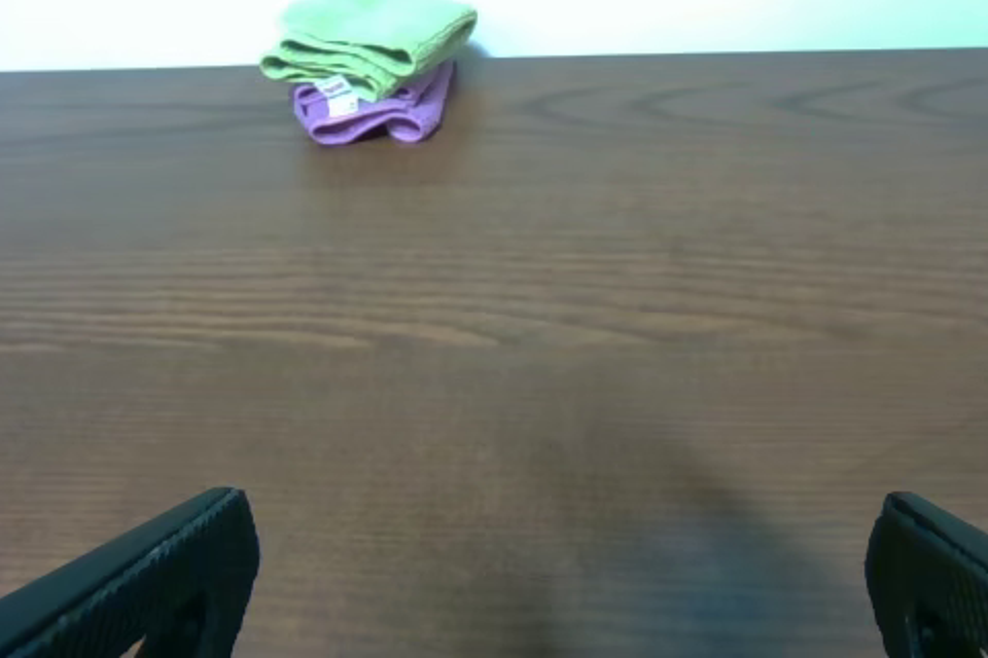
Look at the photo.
Is the mauve cloth @ [408, 112] further left than the gripper is?
[1] Yes
[2] No
Answer:
1
What's the along-axis gap between the gripper tips and the mauve cloth @ [408, 112]?
[1] 39.8 centimeters
[2] 71.7 centimeters
Answer:
1
